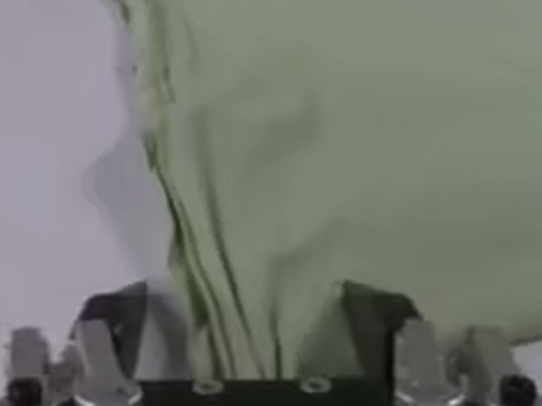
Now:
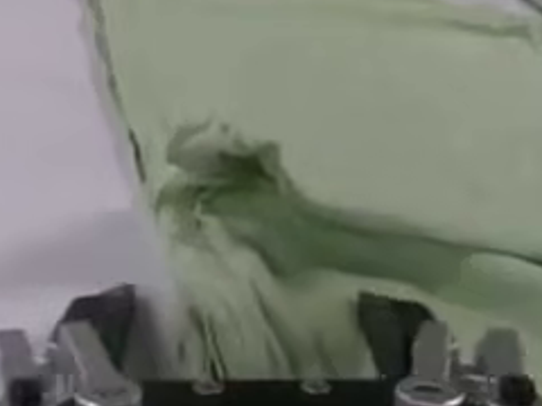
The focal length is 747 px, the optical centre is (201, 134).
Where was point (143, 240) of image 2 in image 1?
[111, 91]
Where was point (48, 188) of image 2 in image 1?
[35, 74]
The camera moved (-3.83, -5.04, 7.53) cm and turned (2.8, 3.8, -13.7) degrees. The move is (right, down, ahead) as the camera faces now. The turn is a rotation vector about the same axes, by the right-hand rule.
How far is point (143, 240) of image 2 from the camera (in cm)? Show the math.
Same point in image 1: (111, 91)
Lens distortion: small
With the camera's turn undone = (111, 91) rotated by (-2.8, -3.8, 13.7) degrees = (70, 101)
Shift in y = 101 − 240 = -139 px
Pixels from centre = 101 − 134 = -33 px
Depth = (focal length × move down − pixels from centre × move ahead) ÷ shift = (747 × (-5.04) − (-33) × 7.53) ÷ (-139) = (-3764.88 − (-248.49)) ÷ (-139) = -3516.39 ÷ (-139) = 25.3 cm
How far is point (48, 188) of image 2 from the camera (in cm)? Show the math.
Same point in image 1: (35, 74)
Lens distortion: small
With the camera's turn undone = (35, 74) rotated by (-2.8, -3.8, 13.7) degrees = (-2, 66)
Shift in y = 66 − 188 = -122 px
Pixels from centre = 66 − 134 = -68 px
Depth = (focal length × move down − pixels from centre × move ahead) ÷ shift = (747 × (-5.04) − (-68) × 7.53) ÷ (-122) = (-3764.88 − (-512.04)) ÷ (-122) = -3252.84 ÷ (-122) = 26.7 cm
